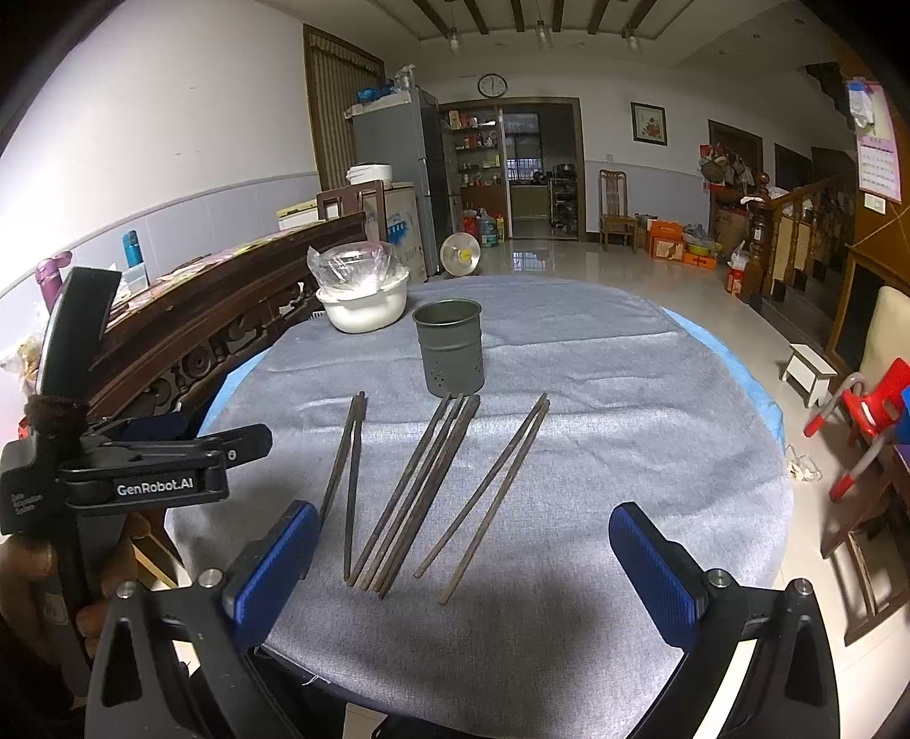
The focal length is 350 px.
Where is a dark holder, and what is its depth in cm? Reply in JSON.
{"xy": [447, 324], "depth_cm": 38.2}
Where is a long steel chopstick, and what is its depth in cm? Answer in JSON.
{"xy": [513, 442], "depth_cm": 36.1}
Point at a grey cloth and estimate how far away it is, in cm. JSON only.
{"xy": [545, 642], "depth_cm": 19.2}
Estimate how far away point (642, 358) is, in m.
0.476
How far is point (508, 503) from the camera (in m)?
0.297
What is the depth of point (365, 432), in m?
0.389
